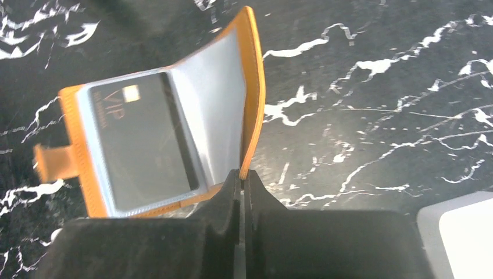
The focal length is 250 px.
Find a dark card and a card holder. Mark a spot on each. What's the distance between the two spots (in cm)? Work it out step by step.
Dark card: at (142, 139), depth: about 17.1 cm
Card holder: at (218, 104), depth: about 17.0 cm
Offset in the image plane: about 5.7 cm
Depth offset = 17.1 - 17.0 = 0.1 cm
Total distance = sqrt(offset in the image plane^2 + depth offset^2) = sqrt(5.7^2 + 0.1^2) = 5.7 cm
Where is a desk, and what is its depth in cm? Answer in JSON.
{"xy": [378, 87], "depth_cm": 20.4}
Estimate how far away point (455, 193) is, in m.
0.20
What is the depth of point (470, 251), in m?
0.17
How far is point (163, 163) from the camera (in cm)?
17.2
